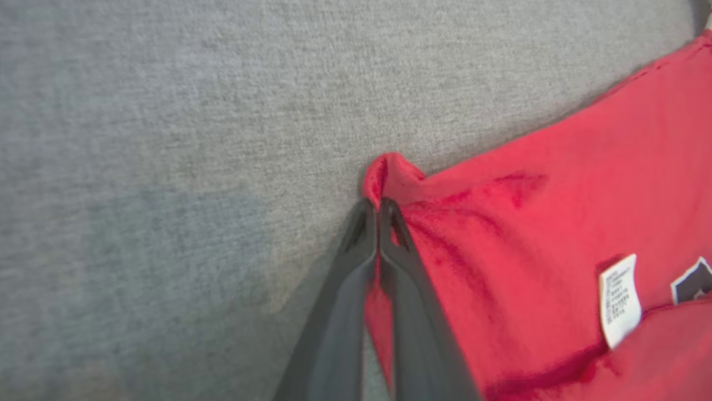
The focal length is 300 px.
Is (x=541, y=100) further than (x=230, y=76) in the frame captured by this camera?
Yes

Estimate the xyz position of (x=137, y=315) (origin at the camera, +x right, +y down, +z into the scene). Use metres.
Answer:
(-0.053, 0.028, 0.073)

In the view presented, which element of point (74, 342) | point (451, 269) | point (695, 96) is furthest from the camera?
point (695, 96)

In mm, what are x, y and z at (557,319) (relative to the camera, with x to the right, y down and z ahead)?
(74, 44, 106)

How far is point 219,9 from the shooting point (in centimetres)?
8.1

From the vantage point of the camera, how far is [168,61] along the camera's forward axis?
77 millimetres

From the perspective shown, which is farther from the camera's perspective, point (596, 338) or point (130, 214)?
point (596, 338)

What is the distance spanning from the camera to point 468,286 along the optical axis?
0.099 meters

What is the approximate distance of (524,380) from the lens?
10.2cm

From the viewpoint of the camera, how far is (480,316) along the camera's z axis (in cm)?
9.9

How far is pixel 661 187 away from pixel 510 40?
10.7cm

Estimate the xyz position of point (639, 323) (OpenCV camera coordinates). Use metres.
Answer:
(0.125, 0.055, 0.123)

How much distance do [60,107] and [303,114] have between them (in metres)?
0.058

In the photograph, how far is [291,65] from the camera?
0.086m

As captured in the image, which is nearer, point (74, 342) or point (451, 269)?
point (74, 342)

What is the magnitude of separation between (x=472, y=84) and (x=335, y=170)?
0.061 metres

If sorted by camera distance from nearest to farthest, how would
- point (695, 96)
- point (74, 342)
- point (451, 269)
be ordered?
1. point (74, 342)
2. point (451, 269)
3. point (695, 96)

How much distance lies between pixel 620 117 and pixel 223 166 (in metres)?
0.163

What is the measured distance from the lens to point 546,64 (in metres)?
0.118

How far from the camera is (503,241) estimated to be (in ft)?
0.337

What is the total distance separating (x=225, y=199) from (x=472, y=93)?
0.090m

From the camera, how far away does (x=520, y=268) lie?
103 millimetres

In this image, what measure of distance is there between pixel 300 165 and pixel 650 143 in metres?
0.166
